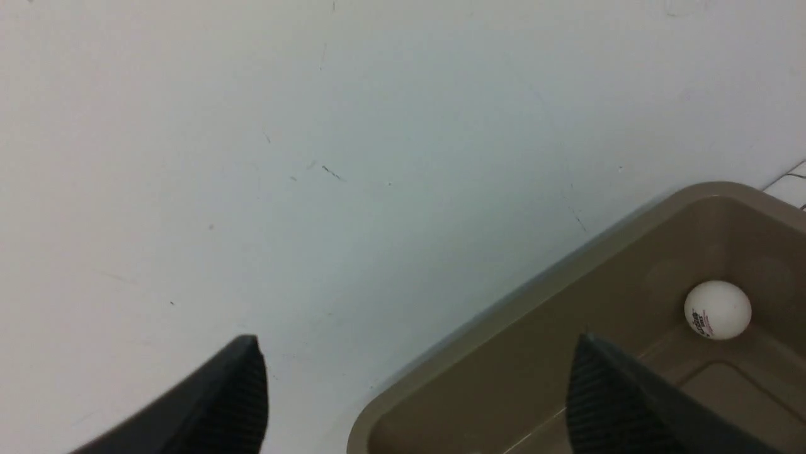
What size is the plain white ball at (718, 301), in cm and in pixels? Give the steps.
True span ≈ 3.9 cm
Edge pixels: (718, 280), (718, 339)
Span in the image = 339 − 280 = 59 px
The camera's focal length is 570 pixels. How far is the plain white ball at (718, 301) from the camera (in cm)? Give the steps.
Distance = focal length × true span / span in the image = 570 × 3.9 / 59 = 37.7 cm
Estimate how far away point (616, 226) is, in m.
0.414
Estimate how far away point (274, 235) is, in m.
0.305
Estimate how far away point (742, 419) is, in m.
0.357
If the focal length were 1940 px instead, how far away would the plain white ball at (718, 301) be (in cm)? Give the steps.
Distance = focal length × true span / span in the image = 1940 × 3.9 / 59 = 128.2 cm
